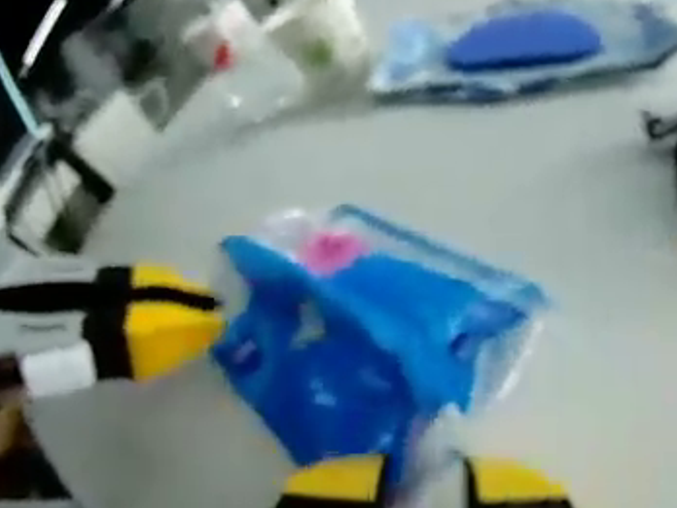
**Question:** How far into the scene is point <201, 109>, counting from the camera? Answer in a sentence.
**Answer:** The depth is 20.8 inches.

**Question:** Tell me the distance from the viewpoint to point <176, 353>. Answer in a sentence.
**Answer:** That's 6.4 inches.

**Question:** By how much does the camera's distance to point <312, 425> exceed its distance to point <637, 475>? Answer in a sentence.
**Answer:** Point <312, 425> is 2.0 inches farther back.

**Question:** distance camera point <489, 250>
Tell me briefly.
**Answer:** Roughly 6.5 inches from the viewpoint.

